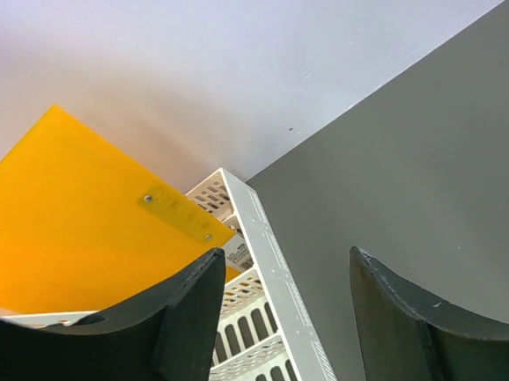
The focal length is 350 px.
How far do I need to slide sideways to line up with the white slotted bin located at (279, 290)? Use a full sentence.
Lining my fingers up with the white slotted bin located at (279, 290) takes a sideways move of 7 millimetres left.
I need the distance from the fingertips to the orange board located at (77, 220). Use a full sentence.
Right now, the orange board located at (77, 220) is 287 millimetres from the gripper tips.
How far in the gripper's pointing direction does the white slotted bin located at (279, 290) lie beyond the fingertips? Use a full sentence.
Looking down the gripper's axis, the fingertips are behind the white slotted bin located at (279, 290) by 111 millimetres.
